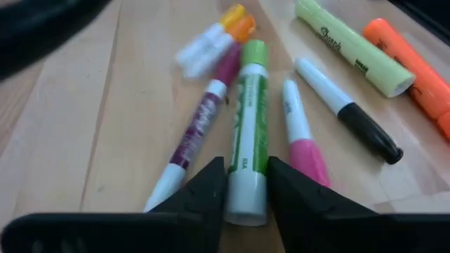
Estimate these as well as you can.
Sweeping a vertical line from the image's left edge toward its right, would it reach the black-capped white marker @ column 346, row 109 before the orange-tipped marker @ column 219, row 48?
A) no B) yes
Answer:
A
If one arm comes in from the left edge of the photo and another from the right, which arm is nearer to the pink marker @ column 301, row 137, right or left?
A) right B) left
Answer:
A
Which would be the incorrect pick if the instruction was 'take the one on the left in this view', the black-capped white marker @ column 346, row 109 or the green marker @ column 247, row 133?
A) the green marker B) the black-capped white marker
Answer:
B
